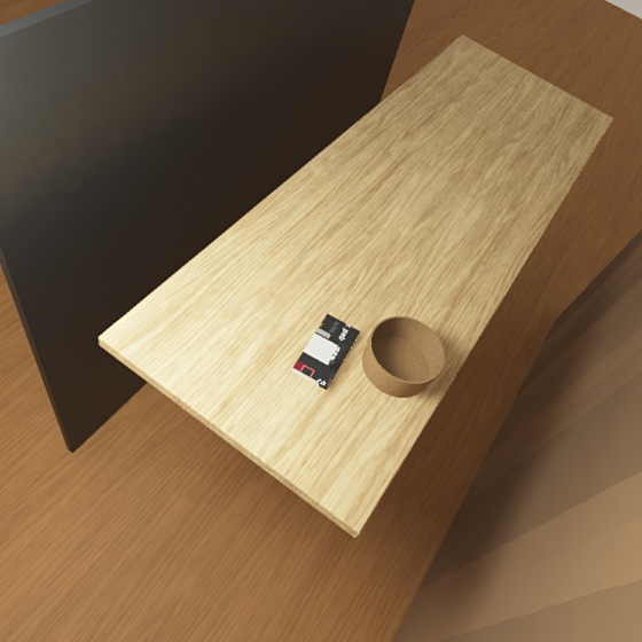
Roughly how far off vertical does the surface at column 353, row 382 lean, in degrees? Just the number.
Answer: 90
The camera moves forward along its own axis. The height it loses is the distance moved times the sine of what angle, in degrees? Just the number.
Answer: 53
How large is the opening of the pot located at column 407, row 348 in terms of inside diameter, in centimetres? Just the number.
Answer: 13.4
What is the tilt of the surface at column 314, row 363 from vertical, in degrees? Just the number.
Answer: 90
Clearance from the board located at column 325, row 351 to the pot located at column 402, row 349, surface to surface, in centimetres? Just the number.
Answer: 2.2
